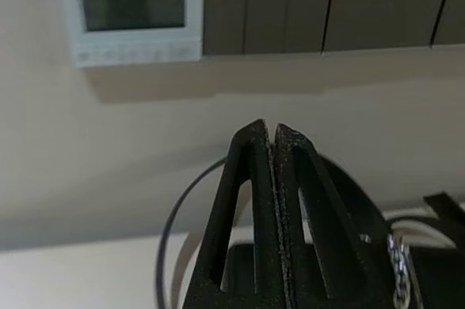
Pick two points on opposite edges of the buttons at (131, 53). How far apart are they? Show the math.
Actual span ≈ 8.4 cm
Endpoints: (71, 57), (198, 50)
Span in the image = sqrt((198 - 71)^2 + (57 - 50)^2) = 127 px
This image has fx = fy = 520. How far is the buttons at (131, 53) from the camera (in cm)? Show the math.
Depth = focal length * actual span / span in the image = 520 * 8.4 / 127 = 34.4 cm
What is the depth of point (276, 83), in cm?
40.3
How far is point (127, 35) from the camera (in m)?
0.336
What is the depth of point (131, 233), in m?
0.493
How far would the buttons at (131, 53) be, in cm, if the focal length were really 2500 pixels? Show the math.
Depth = focal length * actual span / span in the image = 2500 * 8.4 / 127 = 165.4 cm
